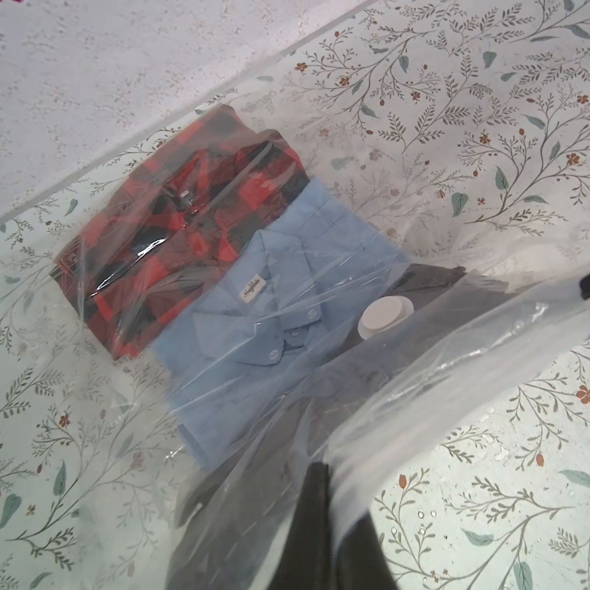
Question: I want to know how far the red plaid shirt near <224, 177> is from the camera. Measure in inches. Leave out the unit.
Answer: 17.3

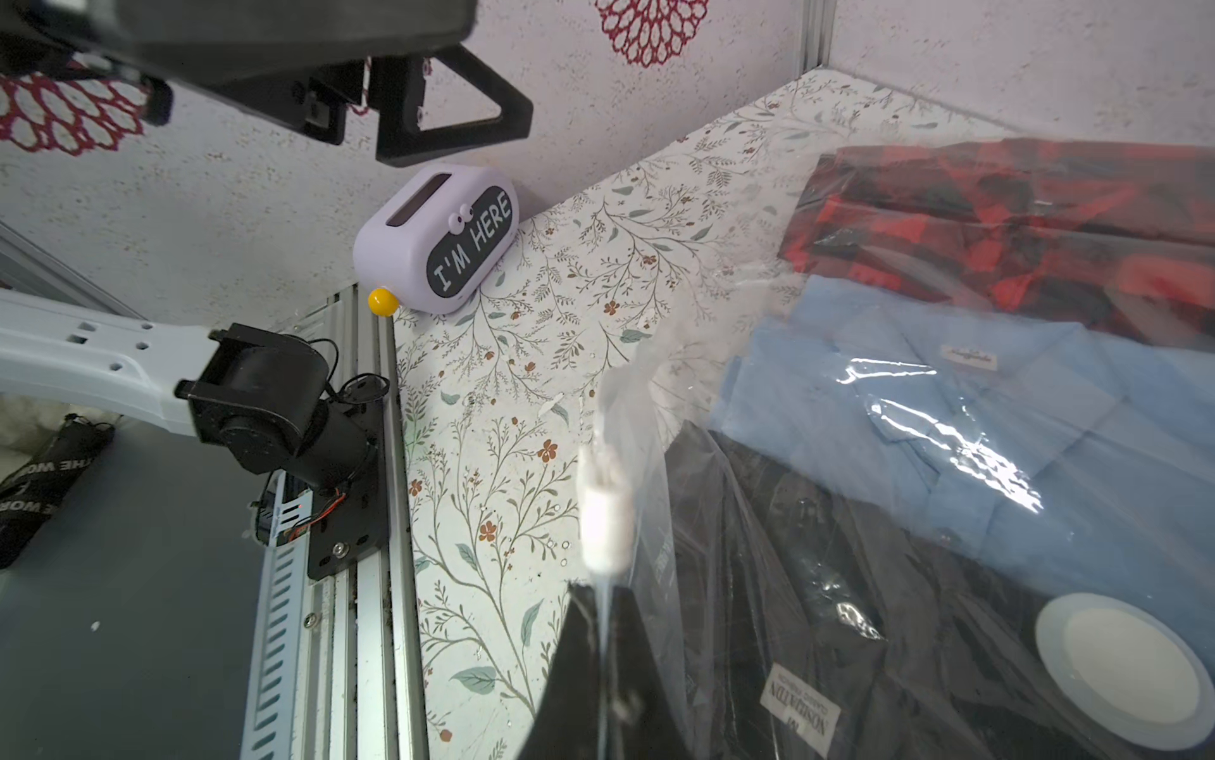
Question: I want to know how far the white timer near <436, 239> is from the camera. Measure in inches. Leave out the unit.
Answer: 18.6

